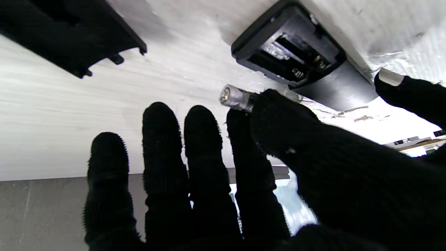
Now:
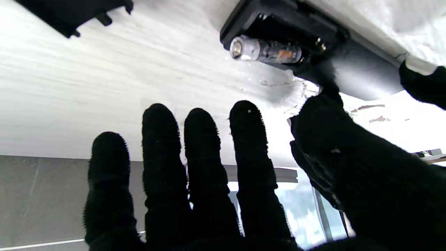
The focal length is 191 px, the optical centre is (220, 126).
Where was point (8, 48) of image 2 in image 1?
[13, 87]
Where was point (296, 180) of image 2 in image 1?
[288, 176]
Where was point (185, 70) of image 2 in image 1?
[188, 93]
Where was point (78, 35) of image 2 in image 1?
[90, 74]
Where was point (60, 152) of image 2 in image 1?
[53, 172]
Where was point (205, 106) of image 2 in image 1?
hidden
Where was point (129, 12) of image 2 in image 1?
[142, 53]
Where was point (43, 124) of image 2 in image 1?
[40, 150]
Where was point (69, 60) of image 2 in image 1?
[75, 93]
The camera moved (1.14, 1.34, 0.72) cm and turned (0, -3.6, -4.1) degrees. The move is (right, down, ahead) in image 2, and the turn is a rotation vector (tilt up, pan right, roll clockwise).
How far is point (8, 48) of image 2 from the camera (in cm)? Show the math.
Match in image 1: (13, 87)
Lens distortion: too large to triangulate
Estimated depth ≈ 10.0 cm
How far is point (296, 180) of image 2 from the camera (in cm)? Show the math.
Match in image 1: (288, 176)
Lens distortion: small
Without the rotation = (288, 176) rotated by (0, 3.6, 4.1) degrees = (298, 182)
Parallax in x = 298 - 296 = 2 px, too small to triangulate
Estimated depth ≈ 79.5 cm
